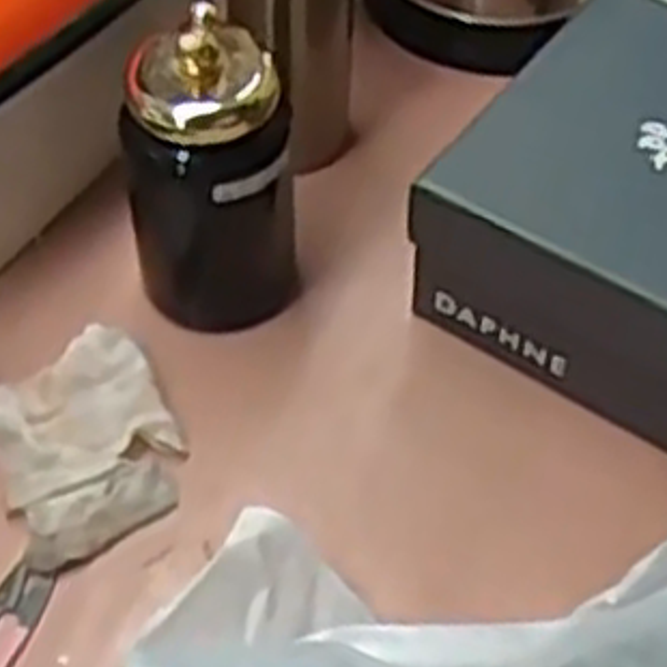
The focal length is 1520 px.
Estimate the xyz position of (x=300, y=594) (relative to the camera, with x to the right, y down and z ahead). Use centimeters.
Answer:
(-1.4, 10.7, 61.7)

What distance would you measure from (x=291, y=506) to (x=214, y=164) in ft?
0.530

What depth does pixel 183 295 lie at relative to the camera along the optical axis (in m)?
0.737

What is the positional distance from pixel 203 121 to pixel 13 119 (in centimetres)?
14.4

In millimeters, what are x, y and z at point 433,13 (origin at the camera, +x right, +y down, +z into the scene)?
(56, -178, 853)

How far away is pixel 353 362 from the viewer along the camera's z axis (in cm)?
73.2

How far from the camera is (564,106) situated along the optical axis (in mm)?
698

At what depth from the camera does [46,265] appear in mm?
795

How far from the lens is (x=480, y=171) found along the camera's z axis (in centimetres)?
67.7

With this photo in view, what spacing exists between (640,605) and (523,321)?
6.20 inches

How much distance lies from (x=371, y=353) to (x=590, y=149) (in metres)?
0.143

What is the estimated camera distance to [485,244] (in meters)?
0.684

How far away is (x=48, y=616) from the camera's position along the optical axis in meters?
0.653

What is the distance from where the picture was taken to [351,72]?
82.5 centimetres

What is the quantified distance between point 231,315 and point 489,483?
14.9cm

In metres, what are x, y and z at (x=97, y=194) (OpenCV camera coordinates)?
(-0.123, -0.072, 0.795)

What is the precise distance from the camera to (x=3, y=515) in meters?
0.683
